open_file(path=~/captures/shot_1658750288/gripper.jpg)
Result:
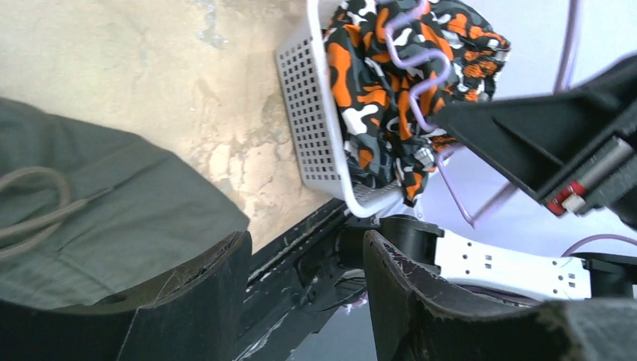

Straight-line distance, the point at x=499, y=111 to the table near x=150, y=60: 11.9 inches.
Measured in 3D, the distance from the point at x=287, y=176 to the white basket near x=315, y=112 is 4.0 inches.
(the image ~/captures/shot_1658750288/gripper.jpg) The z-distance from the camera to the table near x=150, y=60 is 12.0 inches.
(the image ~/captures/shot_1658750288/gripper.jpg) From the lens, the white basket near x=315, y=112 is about 14.7 inches away.
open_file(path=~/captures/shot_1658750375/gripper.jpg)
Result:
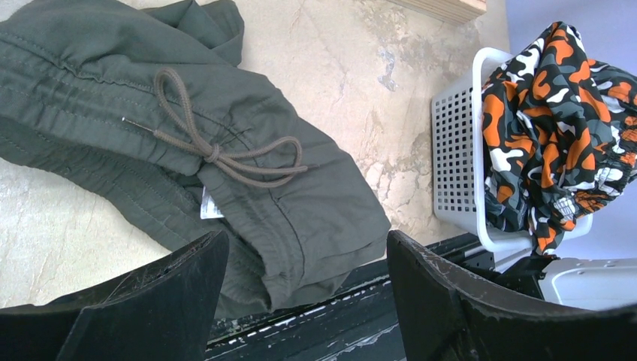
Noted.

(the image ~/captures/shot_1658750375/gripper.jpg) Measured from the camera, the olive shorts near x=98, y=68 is 8.4 inches away.
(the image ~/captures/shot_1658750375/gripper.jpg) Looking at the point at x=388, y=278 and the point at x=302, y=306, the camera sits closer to the point at x=302, y=306.
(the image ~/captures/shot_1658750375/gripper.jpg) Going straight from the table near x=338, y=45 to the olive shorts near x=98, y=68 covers 11.1 inches.
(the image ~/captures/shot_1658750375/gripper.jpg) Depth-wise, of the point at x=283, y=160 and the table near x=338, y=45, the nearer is the point at x=283, y=160.
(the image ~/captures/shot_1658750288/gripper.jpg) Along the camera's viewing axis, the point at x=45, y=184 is 7.1 inches out.
